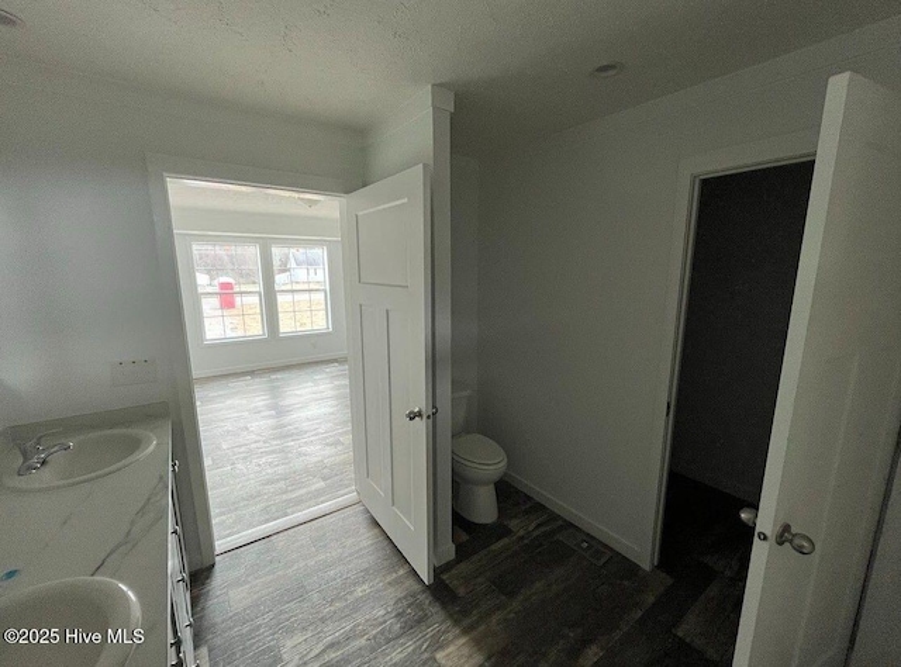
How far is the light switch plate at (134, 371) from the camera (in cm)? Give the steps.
Endpoints: (110, 374), (156, 371)
Physical size ≈ 21.0 cm
Apparent size = sqrt((156 - 110)^2 + (374 - 371)^2) = 46 px
Focal length ≈ 370 px
Depth = focal length * physical size / apparent size = 370 * 21.0 / 46 = 168.9 cm
